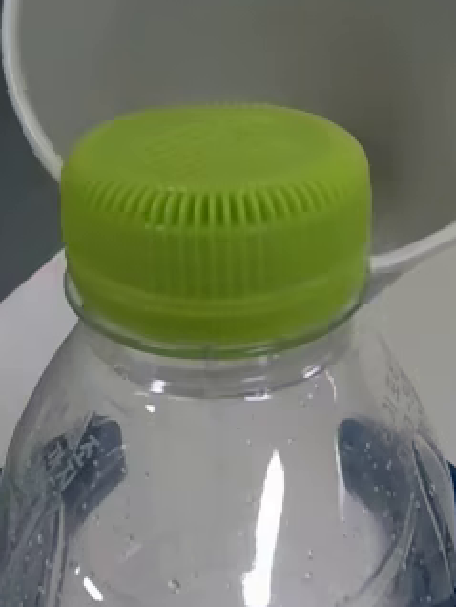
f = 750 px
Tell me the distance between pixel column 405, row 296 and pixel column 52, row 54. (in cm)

~26.7 centimetres

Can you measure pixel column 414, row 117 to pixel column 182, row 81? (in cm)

~13.7 centimetres

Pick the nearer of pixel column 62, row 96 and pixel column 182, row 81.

pixel column 62, row 96

